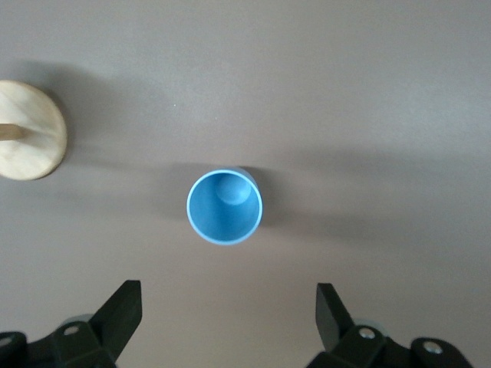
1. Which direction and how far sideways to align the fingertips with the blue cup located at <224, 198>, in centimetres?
2.3 centimetres left
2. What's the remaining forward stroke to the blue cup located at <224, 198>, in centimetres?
Approx. 25.3 centimetres
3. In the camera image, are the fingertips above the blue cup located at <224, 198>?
No
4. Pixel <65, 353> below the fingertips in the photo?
Yes
